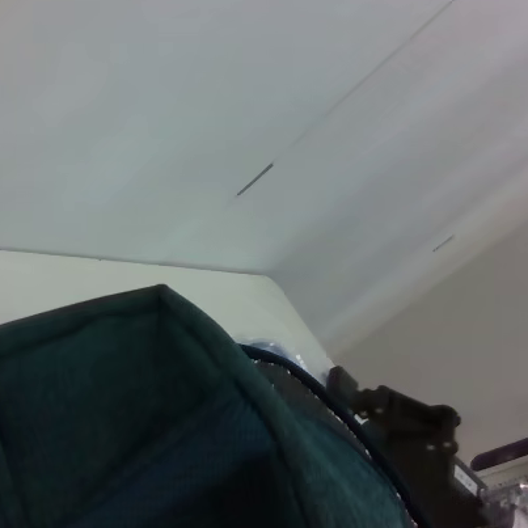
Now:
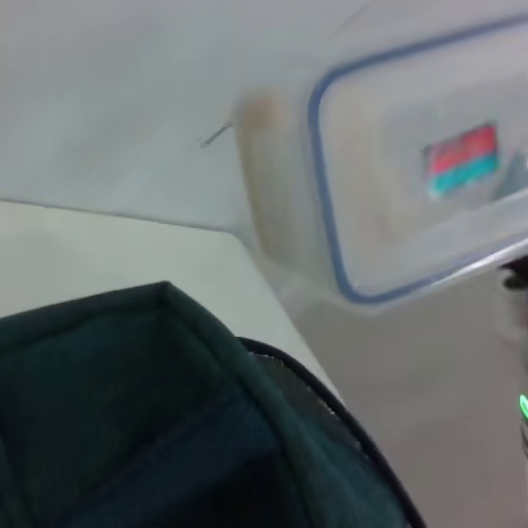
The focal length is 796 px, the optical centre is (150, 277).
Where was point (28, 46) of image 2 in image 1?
[75, 114]
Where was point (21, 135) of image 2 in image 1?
[69, 194]
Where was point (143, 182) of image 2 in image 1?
[183, 232]
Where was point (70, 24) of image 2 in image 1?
[113, 93]
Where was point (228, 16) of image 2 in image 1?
[259, 76]
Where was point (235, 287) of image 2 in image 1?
[275, 329]
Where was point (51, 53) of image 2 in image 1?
[96, 119]
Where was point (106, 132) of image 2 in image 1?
[147, 187]
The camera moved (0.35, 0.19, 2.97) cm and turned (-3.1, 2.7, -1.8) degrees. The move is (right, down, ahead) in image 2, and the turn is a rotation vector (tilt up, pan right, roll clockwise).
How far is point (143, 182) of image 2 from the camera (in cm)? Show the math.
In image 1: (183, 232)
Lens distortion: small
Corrected for the turn = (183, 232) rotated by (3.1, -2.7, 1.8) degrees = (148, 189)
Disparity in y = 189 - 182 = 7 px, too small to triangulate
Estimated depth ≈ 68.7 cm
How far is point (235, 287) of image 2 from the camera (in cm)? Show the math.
In image 1: (275, 329)
Lens distortion: small
Corrected for the turn = (275, 329) rotated by (3.1, -2.7, 1.8) degrees = (236, 289)
Disparity in y = 289 - 287 = 2 px, too small to triangulate
Estimated depth ≈ 84.7 cm
